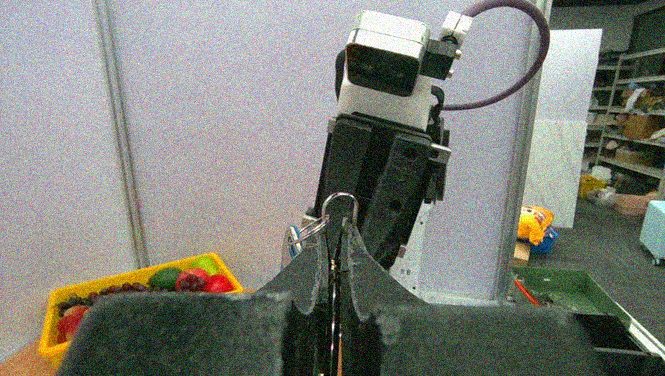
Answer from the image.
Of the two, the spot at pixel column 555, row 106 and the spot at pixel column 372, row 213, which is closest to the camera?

the spot at pixel column 372, row 213

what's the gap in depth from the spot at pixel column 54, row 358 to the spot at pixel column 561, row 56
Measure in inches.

approx. 115.7 in

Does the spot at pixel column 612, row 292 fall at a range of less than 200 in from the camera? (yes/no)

yes

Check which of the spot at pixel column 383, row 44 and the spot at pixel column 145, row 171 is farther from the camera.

the spot at pixel column 145, row 171

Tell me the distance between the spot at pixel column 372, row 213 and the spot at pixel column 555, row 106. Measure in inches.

approx. 168.9 in

